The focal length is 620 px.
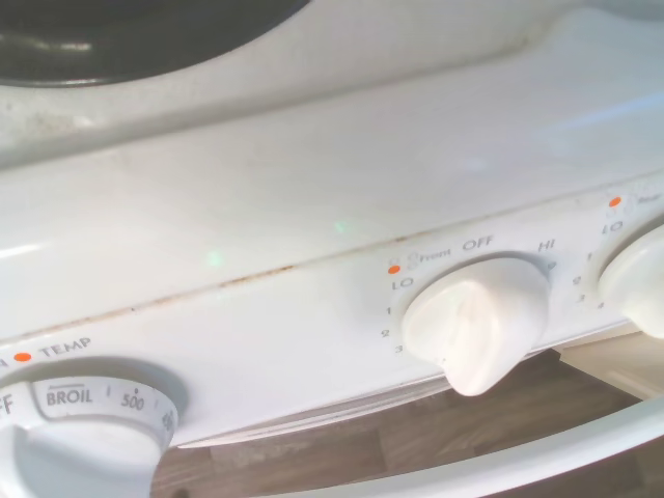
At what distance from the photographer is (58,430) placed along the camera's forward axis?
16.7 centimetres

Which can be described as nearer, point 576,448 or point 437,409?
point 576,448

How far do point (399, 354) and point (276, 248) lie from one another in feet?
0.263

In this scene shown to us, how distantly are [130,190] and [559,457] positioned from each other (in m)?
0.228

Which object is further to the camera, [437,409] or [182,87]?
[437,409]

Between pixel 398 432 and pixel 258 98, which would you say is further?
pixel 398 432

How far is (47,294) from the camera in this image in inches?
6.10

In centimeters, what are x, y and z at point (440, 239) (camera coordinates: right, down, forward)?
(2.9, -0.4, 17.9)

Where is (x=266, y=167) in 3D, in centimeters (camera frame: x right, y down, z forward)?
(-1.8, -2.1, 15.2)

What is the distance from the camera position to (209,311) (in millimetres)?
176

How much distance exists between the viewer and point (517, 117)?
161mm

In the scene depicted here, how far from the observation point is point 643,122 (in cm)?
16.9

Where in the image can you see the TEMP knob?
(83, 446)

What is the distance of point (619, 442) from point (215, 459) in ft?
2.874

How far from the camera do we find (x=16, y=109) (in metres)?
0.163

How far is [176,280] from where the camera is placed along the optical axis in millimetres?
163

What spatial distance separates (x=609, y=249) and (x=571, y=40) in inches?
2.94

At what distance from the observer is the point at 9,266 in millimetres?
148
